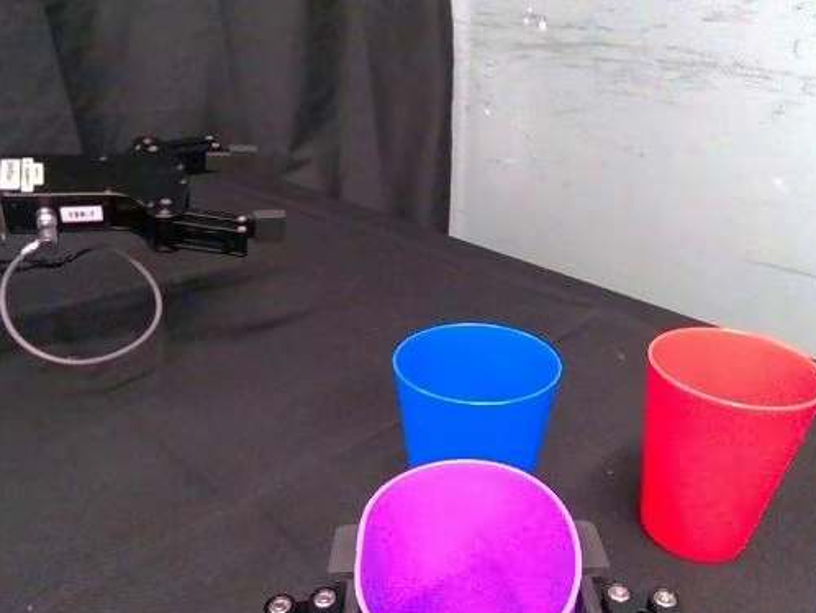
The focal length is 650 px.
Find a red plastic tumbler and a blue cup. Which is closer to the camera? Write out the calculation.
Red plastic tumbler: pixel (718, 497), depth ≈ 24.1 cm
Blue cup: pixel (474, 382), depth ≈ 28.4 cm
Compare the depths: 24.1 < 28.4
Closer: red plastic tumbler
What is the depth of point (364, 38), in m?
0.862
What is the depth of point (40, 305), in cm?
48.0
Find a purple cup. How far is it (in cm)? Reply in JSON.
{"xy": [467, 544], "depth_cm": 18.8}
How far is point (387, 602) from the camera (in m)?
0.182
